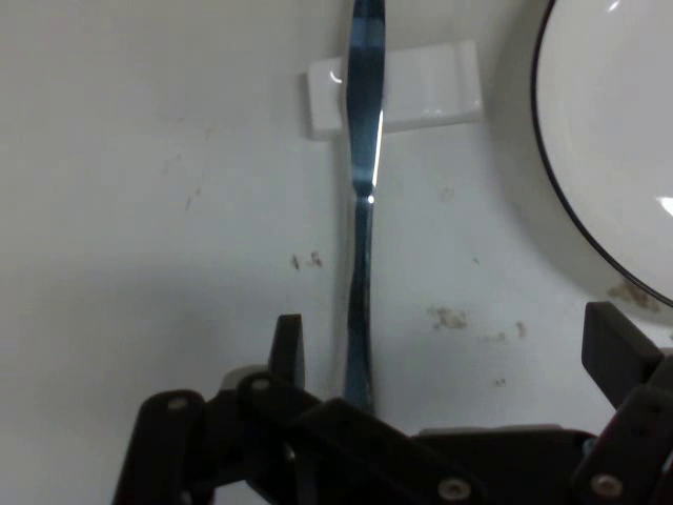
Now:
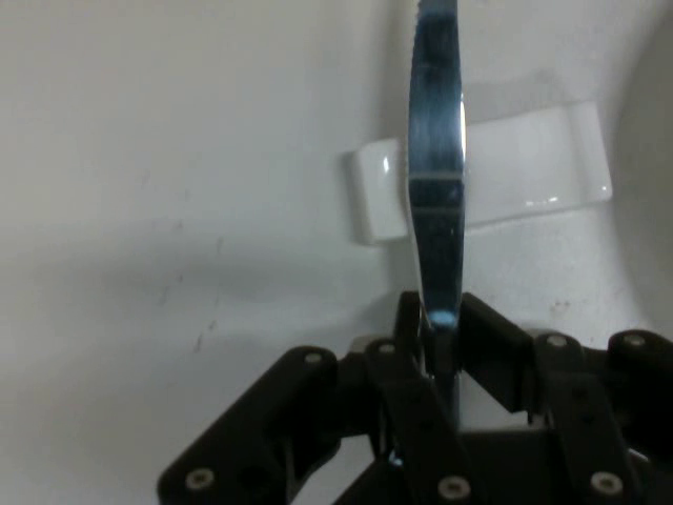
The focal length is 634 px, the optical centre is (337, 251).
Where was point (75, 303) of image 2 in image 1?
[107, 168]
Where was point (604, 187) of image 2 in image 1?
[476, 102]
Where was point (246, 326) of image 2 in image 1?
[226, 192]
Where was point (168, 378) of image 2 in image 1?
[168, 225]
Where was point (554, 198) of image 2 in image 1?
[444, 108]
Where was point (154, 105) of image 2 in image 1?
[174, 32]
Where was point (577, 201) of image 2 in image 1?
[459, 111]
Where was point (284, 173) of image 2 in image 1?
[261, 85]
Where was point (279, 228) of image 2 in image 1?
[254, 124]
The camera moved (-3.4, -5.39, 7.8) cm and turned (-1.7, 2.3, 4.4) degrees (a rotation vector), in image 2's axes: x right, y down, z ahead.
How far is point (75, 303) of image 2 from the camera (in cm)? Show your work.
Match in image 1: (107, 168)
Lens distortion: small
With the camera's turn undone = (107, 168) rotated by (1.7, -2.3, -4.4) degrees = (70, 167)
Parallax in y = 167 − 303 = -136 px
Pixels from centre = 167 − 251 = -84 px
Depth = (focal length × move down − pixels from centre × move ahead) / parallax = (634 × (-5.39) − (-84) × 7.8) / (-136) = (-3417.26 − (-655.2)) / (-136) = -2762.06 / (-136) = 20.3 cm
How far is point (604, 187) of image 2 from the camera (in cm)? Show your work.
Match in image 1: (476, 102)
Lens distortion: small
With the camera's turn undone = (476, 102) rotated by (1.7, -2.3, -4.4) degrees = (438, 74)
Parallax in x = 438 − 604 = -166 px
Pixels from centre = 438 − 337 = 101 px
Depth = (focal length × move right − pixels from centre × move ahead) / parallax = (634 × (-3.4) − 101 × 7.8) / (-166) = (-2155.6 − 787.8) / (-166) = -2943.4 / (-166) = 17.7 cm
